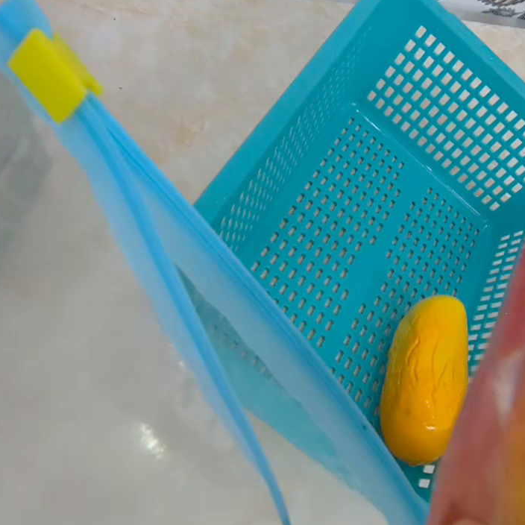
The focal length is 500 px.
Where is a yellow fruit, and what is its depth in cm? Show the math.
Pixel: (425, 381)
Edge pixels: (411, 465), (441, 295)
Apparent span = √((441 - 411)² + (465 - 295)²) = 173 px
Real span ≈ 11.8 cm
Distance from the camera = focal length · real span / apparent span = 500 · 11.8 / 173 = 34.1 cm
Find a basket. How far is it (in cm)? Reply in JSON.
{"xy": [322, 211], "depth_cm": 42.0}
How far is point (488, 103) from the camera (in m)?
0.443
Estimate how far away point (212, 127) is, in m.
0.413
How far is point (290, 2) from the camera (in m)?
0.498
